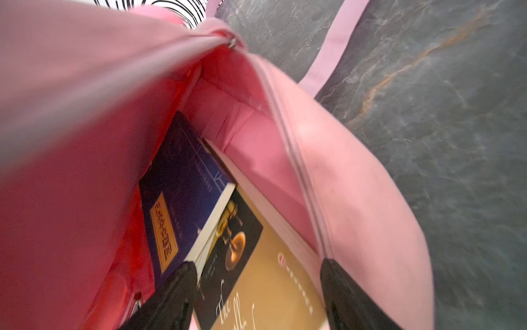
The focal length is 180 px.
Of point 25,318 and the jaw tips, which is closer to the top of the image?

The jaw tips

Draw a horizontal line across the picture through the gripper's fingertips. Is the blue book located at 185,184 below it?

No

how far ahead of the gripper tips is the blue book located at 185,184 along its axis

Around 9.1 cm

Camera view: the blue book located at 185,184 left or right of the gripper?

Left

